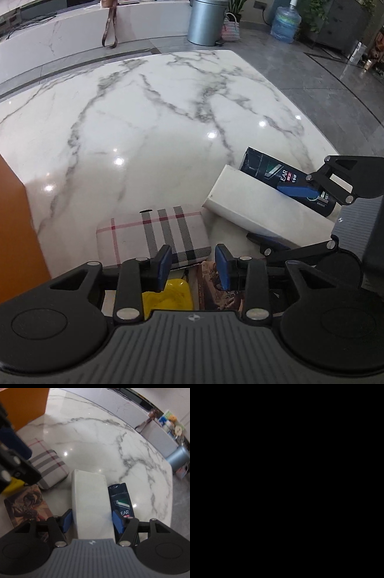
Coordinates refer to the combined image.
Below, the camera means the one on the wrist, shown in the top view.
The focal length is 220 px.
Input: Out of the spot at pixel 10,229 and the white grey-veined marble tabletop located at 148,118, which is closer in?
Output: Between the spot at pixel 10,229 and the white grey-veined marble tabletop located at 148,118, the one closer to the camera is the spot at pixel 10,229.
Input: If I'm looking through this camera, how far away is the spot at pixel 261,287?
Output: The spot at pixel 261,287 lies at roughly 74 millimeters from the camera.
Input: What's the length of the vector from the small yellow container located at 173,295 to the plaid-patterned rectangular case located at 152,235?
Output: Between the small yellow container located at 173,295 and the plaid-patterned rectangular case located at 152,235, the distance is 58 millimeters.
